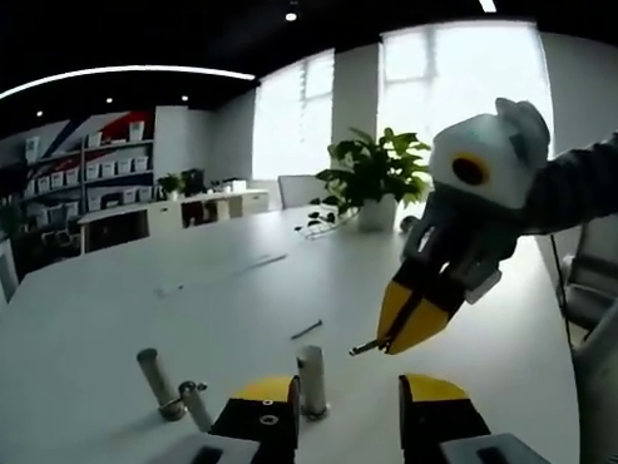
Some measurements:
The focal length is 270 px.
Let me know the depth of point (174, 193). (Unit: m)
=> I'd say 3.00m.
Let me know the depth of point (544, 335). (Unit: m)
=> I'd say 0.23m.
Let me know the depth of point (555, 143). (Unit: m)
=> I'd say 1.49m.
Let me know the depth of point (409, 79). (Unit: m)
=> I'd say 2.42m.
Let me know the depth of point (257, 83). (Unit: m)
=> I'd say 4.32m.
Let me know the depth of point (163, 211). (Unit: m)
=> I'd say 2.55m.
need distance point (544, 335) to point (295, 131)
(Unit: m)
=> My estimate is 3.96m.
